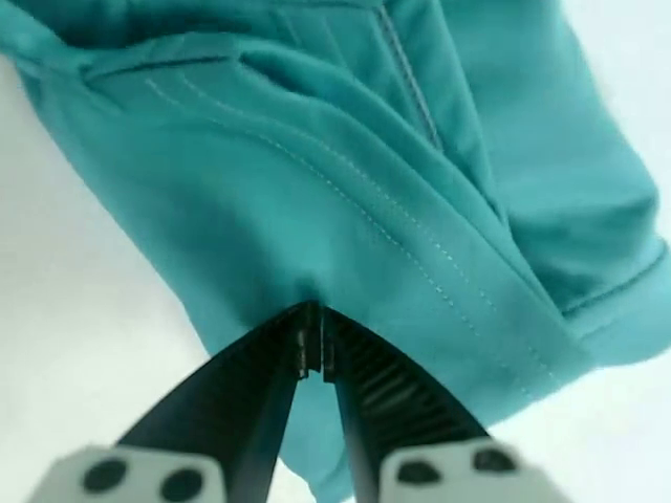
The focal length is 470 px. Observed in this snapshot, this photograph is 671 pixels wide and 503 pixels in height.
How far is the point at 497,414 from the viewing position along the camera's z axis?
0.156 metres

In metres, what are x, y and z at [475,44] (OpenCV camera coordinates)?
(0.032, -0.051, 0.117)

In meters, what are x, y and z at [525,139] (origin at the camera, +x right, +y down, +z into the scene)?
(0.048, -0.030, 0.127)

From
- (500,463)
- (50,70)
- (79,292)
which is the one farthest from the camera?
(79,292)

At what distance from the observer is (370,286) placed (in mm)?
139

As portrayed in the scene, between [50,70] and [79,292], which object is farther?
[79,292]

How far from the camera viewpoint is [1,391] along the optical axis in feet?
0.456

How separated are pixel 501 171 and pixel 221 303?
0.087 metres

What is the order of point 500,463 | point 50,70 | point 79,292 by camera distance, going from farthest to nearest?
point 79,292, point 50,70, point 500,463

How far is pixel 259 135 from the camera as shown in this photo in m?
0.121

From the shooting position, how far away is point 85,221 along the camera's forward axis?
126mm

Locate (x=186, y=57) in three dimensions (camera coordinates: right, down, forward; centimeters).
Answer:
(-3.7, -4.5, 11.0)

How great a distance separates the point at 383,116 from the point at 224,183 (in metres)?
0.044

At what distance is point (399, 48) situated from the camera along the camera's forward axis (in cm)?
11.6

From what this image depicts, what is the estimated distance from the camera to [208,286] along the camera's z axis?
0.133 meters

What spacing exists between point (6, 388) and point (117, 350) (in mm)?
35

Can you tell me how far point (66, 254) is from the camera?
0.128 m

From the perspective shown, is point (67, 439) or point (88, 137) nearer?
point (88, 137)

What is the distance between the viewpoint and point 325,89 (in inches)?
4.65

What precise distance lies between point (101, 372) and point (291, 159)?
8.6 cm

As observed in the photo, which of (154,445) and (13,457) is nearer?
(154,445)

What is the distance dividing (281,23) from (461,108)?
4.9cm

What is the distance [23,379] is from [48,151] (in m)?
0.069
